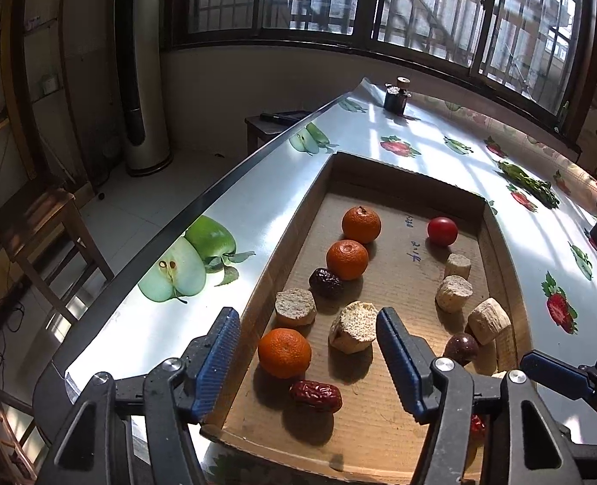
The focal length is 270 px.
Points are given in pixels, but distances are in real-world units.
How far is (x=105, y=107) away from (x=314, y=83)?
134.0 centimetres

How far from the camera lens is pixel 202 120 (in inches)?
63.22

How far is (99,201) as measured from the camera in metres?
1.402

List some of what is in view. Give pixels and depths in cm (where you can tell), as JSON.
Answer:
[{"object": "wooden chair", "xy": [51, 227]}, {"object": "red date", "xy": [316, 396], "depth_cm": 12.8}, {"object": "shallow cardboard tray", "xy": [400, 253], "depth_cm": 23.6}, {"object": "small dark jar", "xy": [397, 97], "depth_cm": 56.0}, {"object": "red tomato", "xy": [442, 231], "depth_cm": 23.5}, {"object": "beige chunk", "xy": [353, 327], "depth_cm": 15.7}]

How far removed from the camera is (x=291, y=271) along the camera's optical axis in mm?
216

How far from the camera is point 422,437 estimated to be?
4.84 inches

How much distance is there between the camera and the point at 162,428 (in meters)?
0.048

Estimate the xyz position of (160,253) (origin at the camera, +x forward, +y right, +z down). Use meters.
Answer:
(0.193, -0.111, 0.009)

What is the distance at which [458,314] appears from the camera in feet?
0.626

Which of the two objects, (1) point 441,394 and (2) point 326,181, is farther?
(2) point 326,181

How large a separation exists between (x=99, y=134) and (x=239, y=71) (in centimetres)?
102.2

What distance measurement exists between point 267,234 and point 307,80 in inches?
51.29

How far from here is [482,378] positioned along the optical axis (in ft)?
0.215

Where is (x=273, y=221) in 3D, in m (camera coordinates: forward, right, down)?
(0.255, -0.024, -0.020)

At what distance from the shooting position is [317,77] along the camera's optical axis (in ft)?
3.928

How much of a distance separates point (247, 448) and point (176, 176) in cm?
180.0

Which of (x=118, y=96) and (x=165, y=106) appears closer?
(x=118, y=96)

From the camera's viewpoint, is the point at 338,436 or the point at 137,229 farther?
the point at 137,229
